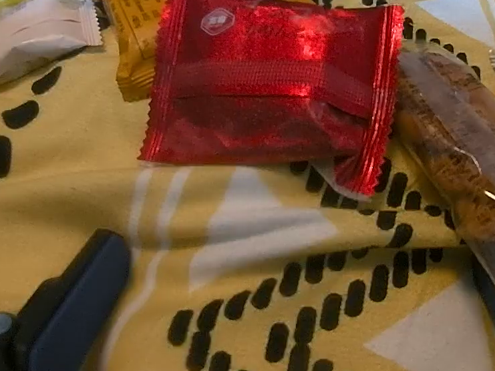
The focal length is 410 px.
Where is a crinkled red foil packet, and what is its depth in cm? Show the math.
Pixel: (257, 83)
Edges: (262, 163), (285, 2)
Apparent span = sqrt((285 - 262)**2 + (163 - 2)**2) = 163 px
True span ~ 4.7 cm
Depth = focal length * true span / apparent span = 410 * 4.7 / 163 = 11.8 cm
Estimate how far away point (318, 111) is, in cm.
10.4
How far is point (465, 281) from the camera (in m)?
0.09
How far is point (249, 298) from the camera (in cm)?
9.0
